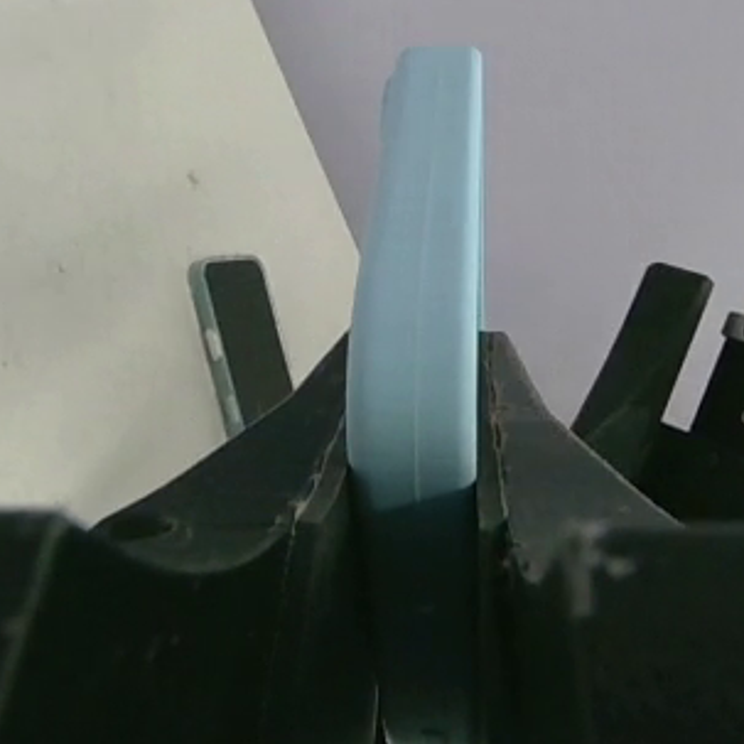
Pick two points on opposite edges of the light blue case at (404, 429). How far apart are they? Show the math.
Real span ≈ 1.2 cm
Edge pixels: (347, 429), (477, 429)
Span in pixels = 477 − 347 = 130 px
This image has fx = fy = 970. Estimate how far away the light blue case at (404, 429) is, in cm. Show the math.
Distance = focal length × real span ÷ span in pixels = 970 × 1.2 ÷ 130 = 9.0 cm
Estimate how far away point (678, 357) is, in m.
0.316
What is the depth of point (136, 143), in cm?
57.8
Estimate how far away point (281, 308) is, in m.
0.681
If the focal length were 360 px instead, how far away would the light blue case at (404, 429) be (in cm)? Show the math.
Distance = focal length × real span ÷ span in pixels = 360 × 1.2 ÷ 130 = 3.3 cm
